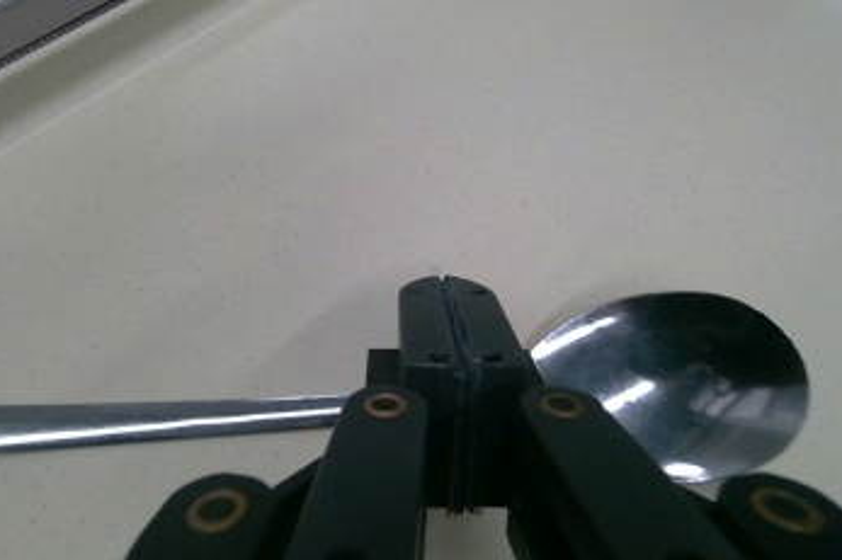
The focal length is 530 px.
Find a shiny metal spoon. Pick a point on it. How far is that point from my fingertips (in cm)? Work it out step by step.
Where the fingertips would meet: at (434, 320), depth ≈ 11.2 cm
Shiny metal spoon: at (687, 362), depth ≈ 9.1 cm
Ahead = object depth - fingertip depth = 9.1 - 11.2 = -2.1 cm
Right of the fingertips ≈ 4.2 cm
Down from the fingertips ≈ 0.6 cm
Distance = √(ahead² + right² + down²) = √((-2.1)² + 4.2² + 0.6²) = 4.7 cm
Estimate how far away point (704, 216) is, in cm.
13.0
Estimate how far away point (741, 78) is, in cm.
14.9
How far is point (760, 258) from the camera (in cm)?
12.6
